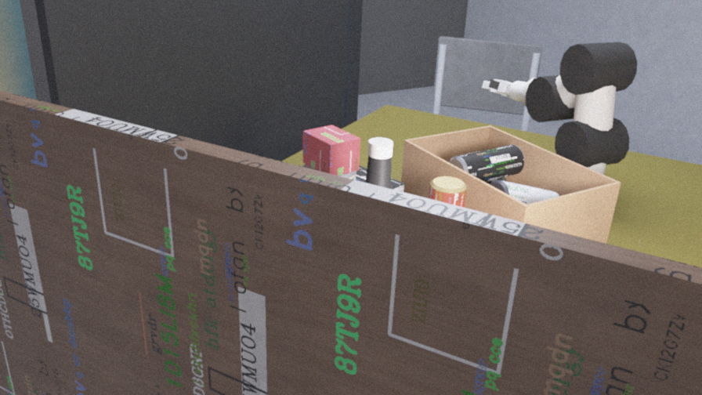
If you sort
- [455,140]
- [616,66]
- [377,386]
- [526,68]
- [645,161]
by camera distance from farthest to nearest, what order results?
[526,68] → [645,161] → [455,140] → [616,66] → [377,386]

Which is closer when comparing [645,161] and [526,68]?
[645,161]

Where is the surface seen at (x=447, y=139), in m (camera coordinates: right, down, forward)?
(0.178, -0.107, 1.168)

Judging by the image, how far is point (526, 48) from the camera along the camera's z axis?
101.27 inches

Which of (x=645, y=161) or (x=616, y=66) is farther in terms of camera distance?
(x=645, y=161)

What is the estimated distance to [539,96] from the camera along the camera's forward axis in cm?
121.9

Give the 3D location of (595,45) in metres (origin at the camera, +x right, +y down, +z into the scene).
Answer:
(0.420, -0.262, 1.093)

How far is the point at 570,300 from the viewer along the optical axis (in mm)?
383

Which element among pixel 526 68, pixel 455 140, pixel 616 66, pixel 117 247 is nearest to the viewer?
pixel 117 247

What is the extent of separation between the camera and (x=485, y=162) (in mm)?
1062

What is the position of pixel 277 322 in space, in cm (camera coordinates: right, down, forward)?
(-5.9, 10.1, 51.4)

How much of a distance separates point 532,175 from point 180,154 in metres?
0.786

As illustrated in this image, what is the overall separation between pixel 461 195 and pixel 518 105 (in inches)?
74.24

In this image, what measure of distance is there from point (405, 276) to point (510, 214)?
0.522 m

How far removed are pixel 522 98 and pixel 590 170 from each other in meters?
0.306

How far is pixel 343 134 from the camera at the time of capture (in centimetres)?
97.1

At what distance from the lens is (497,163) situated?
3.522 feet

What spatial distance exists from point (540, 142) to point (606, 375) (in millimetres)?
1179

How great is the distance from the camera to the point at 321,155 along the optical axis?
3.127 feet

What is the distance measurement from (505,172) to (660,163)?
1.736 ft

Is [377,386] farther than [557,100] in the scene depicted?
No

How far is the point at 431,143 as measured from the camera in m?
1.152

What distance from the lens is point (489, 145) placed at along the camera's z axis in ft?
4.012
